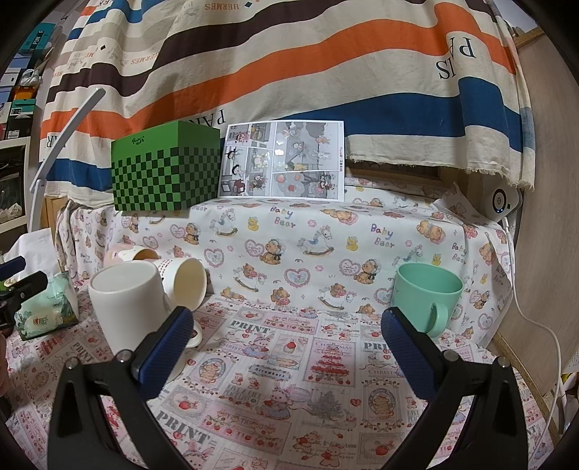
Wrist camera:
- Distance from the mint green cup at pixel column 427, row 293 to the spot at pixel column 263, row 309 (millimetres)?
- Roughly 223 mm
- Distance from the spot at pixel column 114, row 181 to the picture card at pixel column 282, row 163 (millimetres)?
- Roughly 314 mm
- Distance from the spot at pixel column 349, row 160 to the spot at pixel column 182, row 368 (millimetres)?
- Roughly 399 mm
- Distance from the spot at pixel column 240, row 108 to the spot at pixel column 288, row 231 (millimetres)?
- Roughly 289 mm
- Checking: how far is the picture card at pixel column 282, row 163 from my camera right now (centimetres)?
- Roughly 37.3 cm
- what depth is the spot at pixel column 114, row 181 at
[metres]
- Roughly 0.298 m
